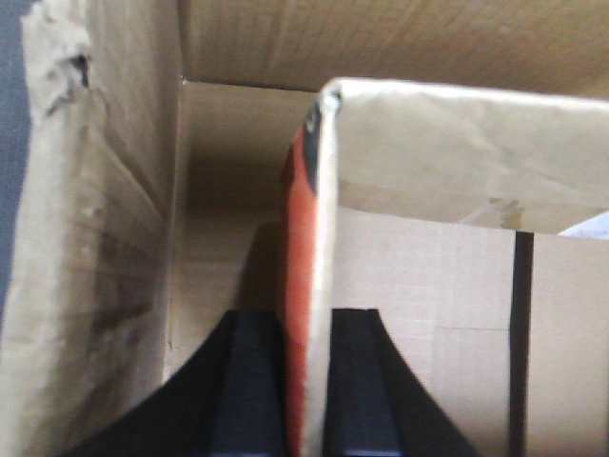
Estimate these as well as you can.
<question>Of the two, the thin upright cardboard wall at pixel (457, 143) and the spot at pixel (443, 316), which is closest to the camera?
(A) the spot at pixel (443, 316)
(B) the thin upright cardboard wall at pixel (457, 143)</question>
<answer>B</answer>
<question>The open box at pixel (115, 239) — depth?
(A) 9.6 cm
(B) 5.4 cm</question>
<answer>A</answer>
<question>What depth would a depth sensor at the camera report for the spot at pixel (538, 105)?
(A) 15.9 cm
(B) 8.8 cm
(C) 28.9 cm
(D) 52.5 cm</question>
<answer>B</answer>
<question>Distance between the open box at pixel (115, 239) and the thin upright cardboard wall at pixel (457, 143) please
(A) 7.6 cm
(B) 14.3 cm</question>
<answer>A</answer>
